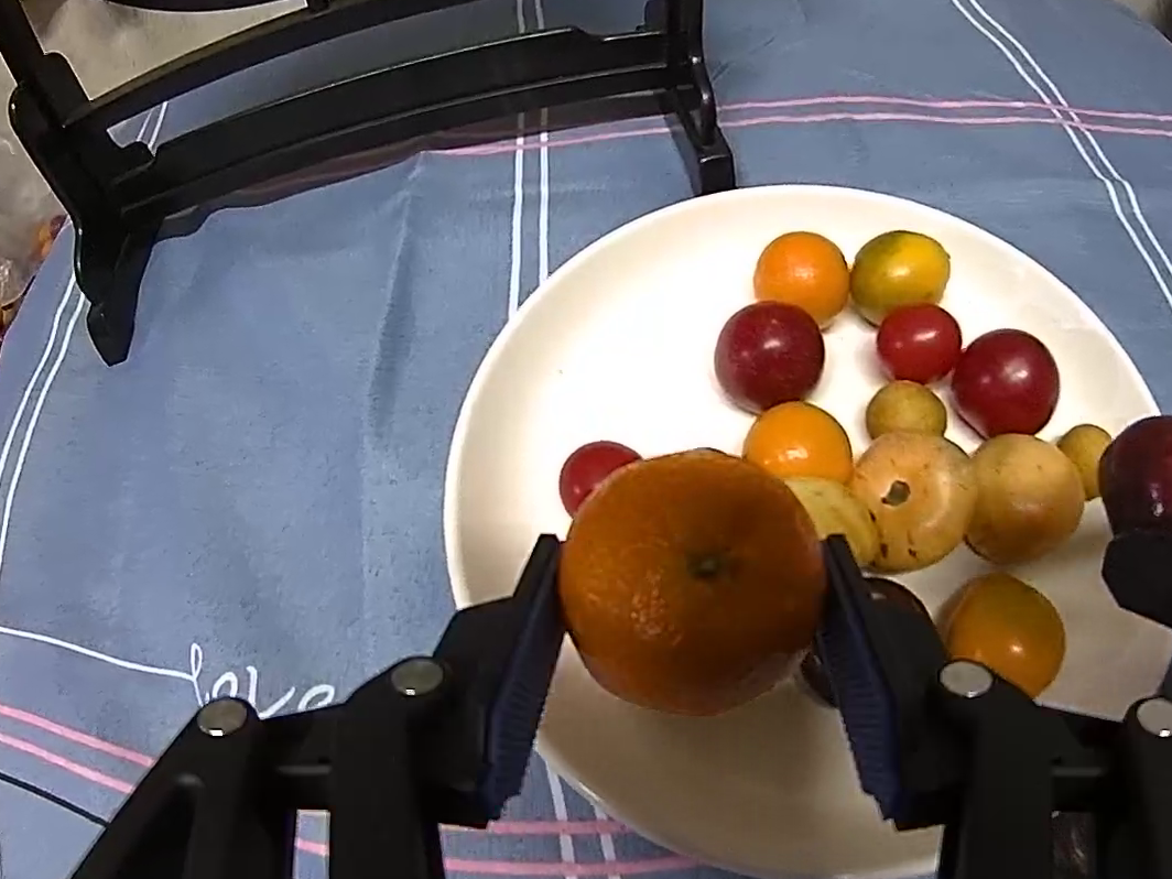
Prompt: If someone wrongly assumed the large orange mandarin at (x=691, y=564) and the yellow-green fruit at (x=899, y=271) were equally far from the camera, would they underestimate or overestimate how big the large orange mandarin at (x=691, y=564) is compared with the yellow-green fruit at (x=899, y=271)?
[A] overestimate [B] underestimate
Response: A

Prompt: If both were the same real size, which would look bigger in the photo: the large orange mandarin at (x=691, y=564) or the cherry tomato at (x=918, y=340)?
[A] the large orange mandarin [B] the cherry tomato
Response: A

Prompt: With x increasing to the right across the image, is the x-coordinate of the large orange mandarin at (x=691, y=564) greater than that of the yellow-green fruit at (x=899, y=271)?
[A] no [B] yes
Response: A

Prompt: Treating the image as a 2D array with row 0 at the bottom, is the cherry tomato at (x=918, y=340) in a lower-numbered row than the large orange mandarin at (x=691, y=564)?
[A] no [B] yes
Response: A

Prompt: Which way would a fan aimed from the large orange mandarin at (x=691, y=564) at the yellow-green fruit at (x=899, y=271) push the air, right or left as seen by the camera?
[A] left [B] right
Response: B

